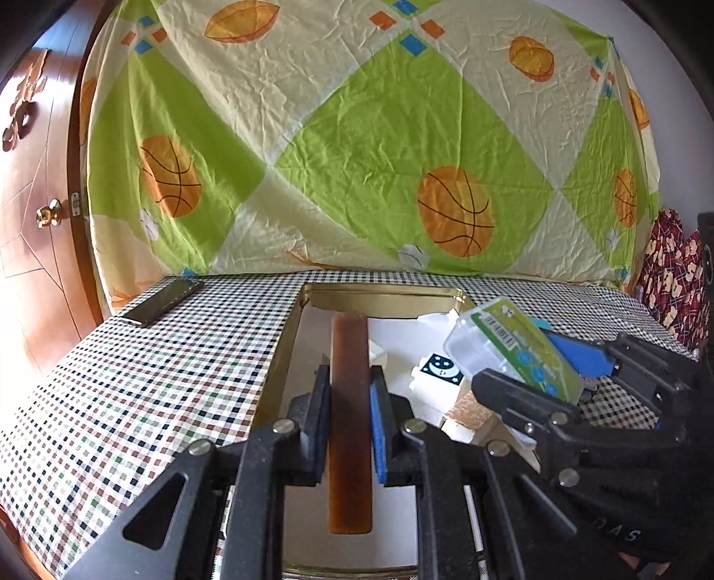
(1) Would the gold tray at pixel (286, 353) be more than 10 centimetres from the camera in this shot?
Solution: Yes
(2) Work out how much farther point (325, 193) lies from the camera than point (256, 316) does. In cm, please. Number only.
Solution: 6.8
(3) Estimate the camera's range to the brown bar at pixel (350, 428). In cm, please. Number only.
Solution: 9.6
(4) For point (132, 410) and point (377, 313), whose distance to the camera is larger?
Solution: point (377, 313)
